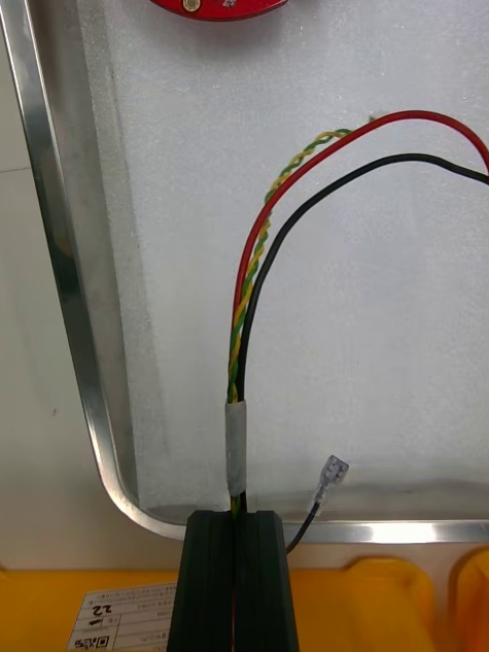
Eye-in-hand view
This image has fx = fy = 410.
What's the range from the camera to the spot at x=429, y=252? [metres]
around 0.172 metres
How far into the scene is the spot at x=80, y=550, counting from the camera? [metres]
around 0.239 metres
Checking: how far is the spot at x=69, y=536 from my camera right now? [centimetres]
around 23.7 centimetres
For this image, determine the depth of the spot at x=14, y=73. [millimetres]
around 143 millimetres
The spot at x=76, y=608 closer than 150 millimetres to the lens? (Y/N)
N
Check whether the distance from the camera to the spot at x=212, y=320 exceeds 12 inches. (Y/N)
N
